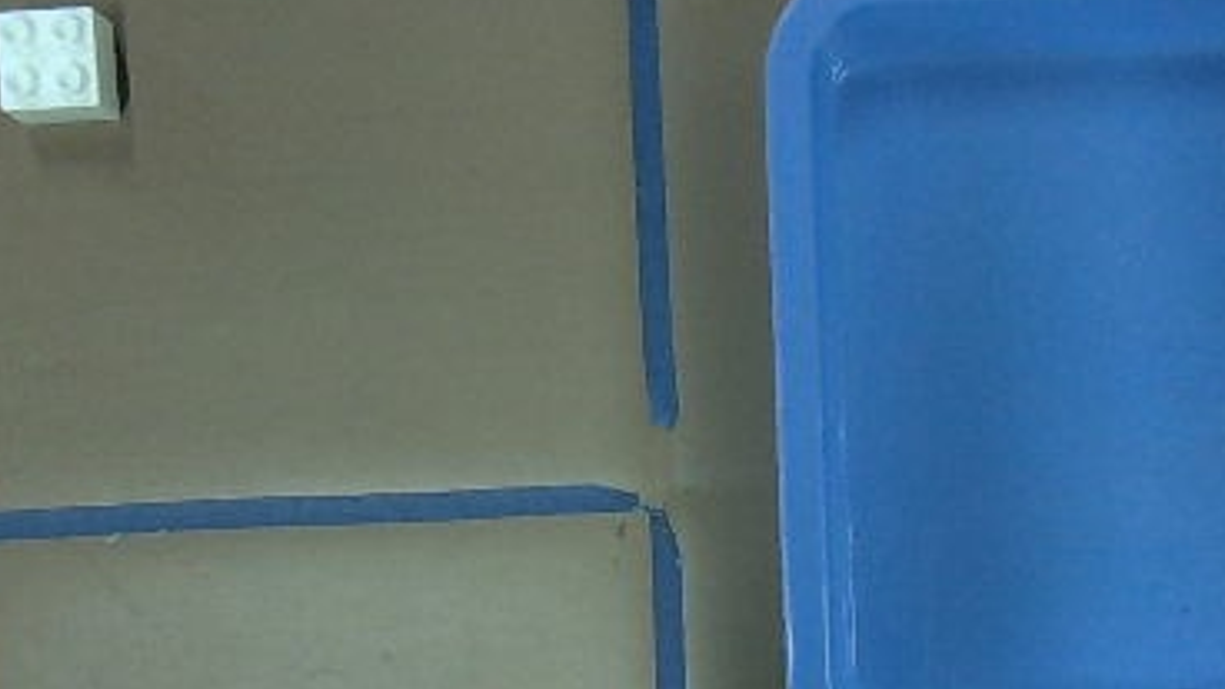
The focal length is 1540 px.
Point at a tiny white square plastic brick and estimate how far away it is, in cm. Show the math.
Pixel: (54, 51)
Endpoints: (52, 8), (60, 120)
Apparent size = √((60 - 52)² + (120 - 8)²) = 112 px
True size ≈ 3.6 cm
Distance from the camera = focal length · true size / apparent size = 1540 · 3.6 / 112 = 49.5 cm
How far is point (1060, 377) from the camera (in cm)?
52.4
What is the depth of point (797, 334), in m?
0.49
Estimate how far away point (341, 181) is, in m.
0.52
